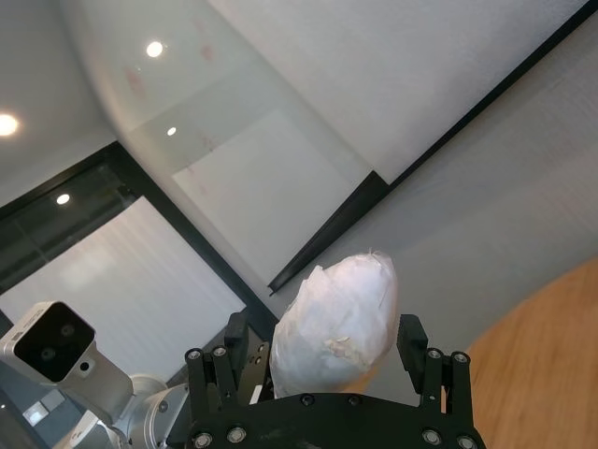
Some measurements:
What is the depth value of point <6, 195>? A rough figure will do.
About 2.3m from the camera.
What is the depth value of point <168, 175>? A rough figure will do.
About 2.0m from the camera.
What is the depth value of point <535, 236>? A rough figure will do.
About 0.6m from the camera.
